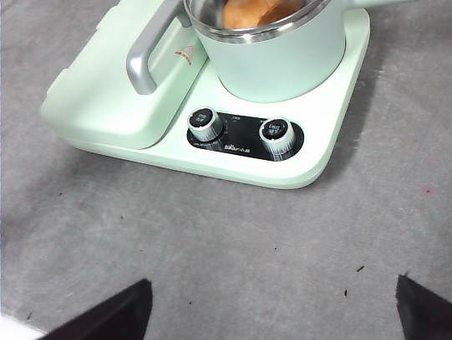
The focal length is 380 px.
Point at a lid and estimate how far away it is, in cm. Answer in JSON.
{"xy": [93, 105], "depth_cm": 42.7}
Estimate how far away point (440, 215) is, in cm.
36.3
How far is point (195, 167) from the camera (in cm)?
40.8
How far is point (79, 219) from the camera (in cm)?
46.8
